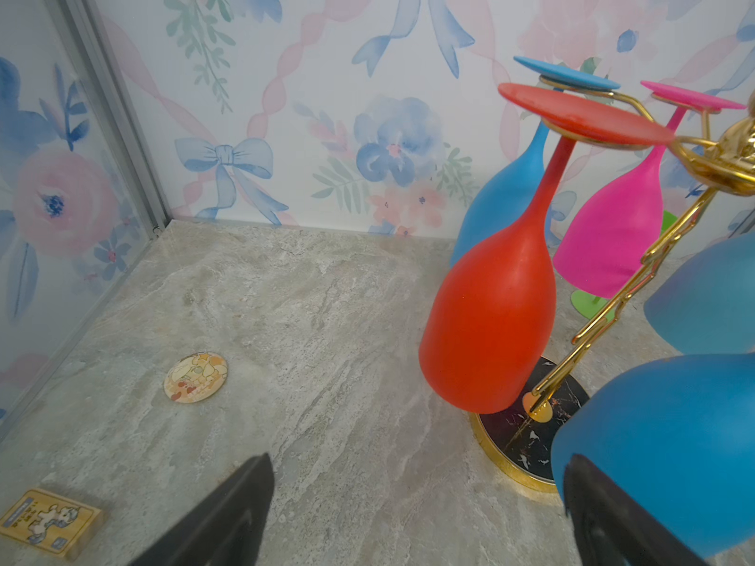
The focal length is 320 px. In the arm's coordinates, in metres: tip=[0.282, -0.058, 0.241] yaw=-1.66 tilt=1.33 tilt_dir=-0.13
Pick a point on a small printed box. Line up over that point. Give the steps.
Small printed box: at (47, 521)
Where the gripper would land: below the picture
Offset right in the picture ≈ -0.242 m
Offset up in the picture ≈ 0.040 m
Picture right, in the arm's axes = (cos(yaw), sin(yaw)) = (cos(-1.66), sin(-1.66)) = (-0.089, -0.996)
Picture up, in the arm's axes = (-sin(yaw), cos(yaw)) = (0.996, -0.089)
Move = offset right × picture right + offset up × picture up = -0.242 × (-0.089, -0.996) + 0.040 × (0.996, -0.089) = (0.061, 0.237) m
New position = tip + move = (0.282, -0.058) + (0.061, 0.237) = (0.343, 0.179) m
Length of the move = √(0.061² + 0.237²) = 0.245 m
Lined up before the move (within 0.02 m)? 0.245 ≥ 0.02, so no
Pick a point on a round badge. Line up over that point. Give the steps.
Round badge: at (196, 378)
Where the gripper would land: below the picture
Offset right in the picture ≈ -0.199 m
Offset up in the picture ≈ 0.165 m
Picture right, in the arm's axes = (cos(yaw), sin(yaw)) = (cos(-1.66), sin(-1.66)) = (-0.089, -0.996)
Picture up, in the arm's axes = (-sin(yaw), cos(yaw)) = (0.996, -0.089)
Move = offset right × picture right + offset up × picture up = -0.199 × (-0.089, -0.996) + 0.165 × (0.996, -0.089) = (0.182, 0.184) m
New position = tip + move = (0.282, -0.058) + (0.182, 0.184) = (0.464, 0.126) m
Length of the move = √(0.182² + 0.184²) = 0.259 m
Lined up before the move (within 0.02 m)? 0.259 ≥ 0.02, so no
